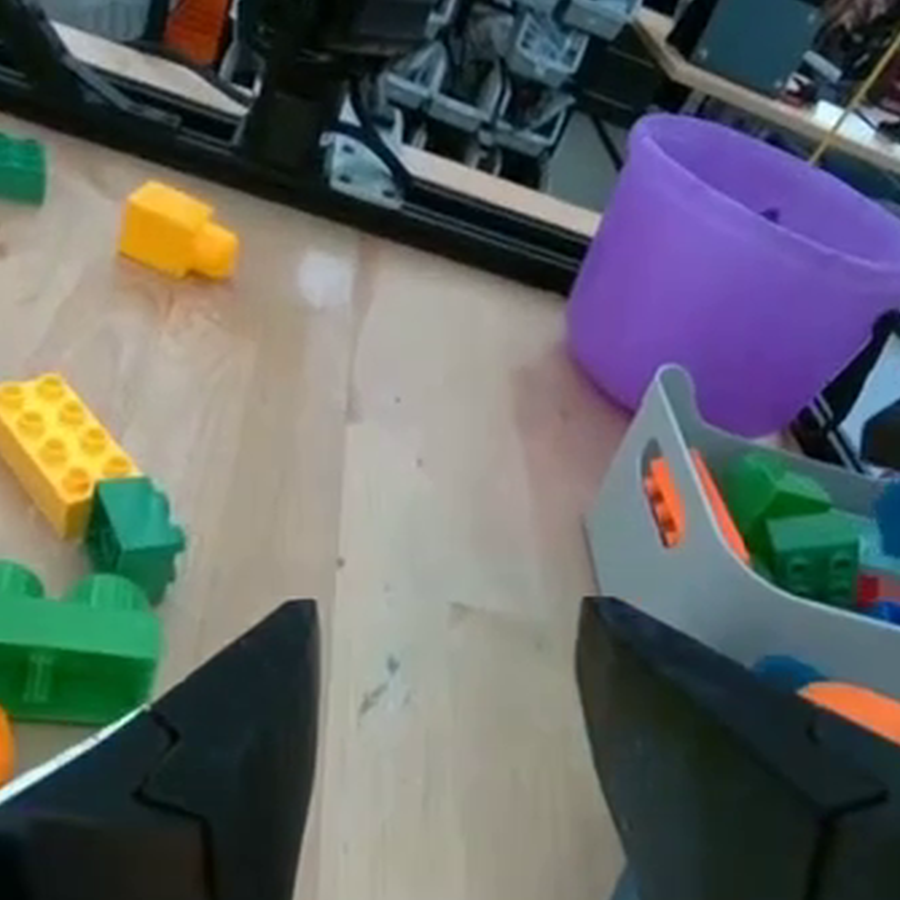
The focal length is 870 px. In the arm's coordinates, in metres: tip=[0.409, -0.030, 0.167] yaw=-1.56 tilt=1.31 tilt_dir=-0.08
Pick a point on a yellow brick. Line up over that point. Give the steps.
Yellow brick: pixel (55, 447)
Where the gripper would land: below the picture
Offset right in the picture ≈ -0.085 m
Offset up in the picture ≈ 0.178 m
Picture right, in the arm's axes = (cos(yaw), sin(yaw)) = (cos(-1.56), sin(-1.56)) = (0.011, -1.000)
Picture up, in the arm's axes = (-sin(yaw), cos(yaw)) = (1.000, 0.011)
Move = offset right · picture right + offset up · picture up = -0.085 · (0.011, -1.000) + 0.178 · (1.000, 0.011) = (0.177, 0.087) m
Goal = tip + move = (0.409, -0.030) + (0.177, 0.087) = (0.586, 0.057) m
Distance to move = √(0.177² + 0.087²) = 0.197 m
Already lined up (within 0.02 m)? 0.197 ≥ 0.02, so no
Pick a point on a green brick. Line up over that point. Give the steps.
Green brick: pixel (20, 648)
Where the gripper would land: below the picture
Offset right in the picture ≈ -0.068 m
Offset up in the picture ≈ 0.086 m
Picture right, in the arm's axes = (cos(yaw), sin(yaw)) = (cos(-1.56), sin(-1.56)) = (0.011, -1.000)
Picture up, in the arm's axes = (-sin(yaw), cos(yaw)) = (1.000, 0.011)
Move = offset right · picture right + offset up · picture up = -0.068 · (0.011, -1.000) + 0.086 · (1.000, 0.011) = (0.085, 0.069) m
Goal = tip + move = (0.409, -0.030) + (0.085, 0.069) = (0.494, 0.039) m
Distance to move = √(0.085² + 0.069²) = 0.109 m
Already lined up (within 0.02 m)? 0.109 ≥ 0.02, so no
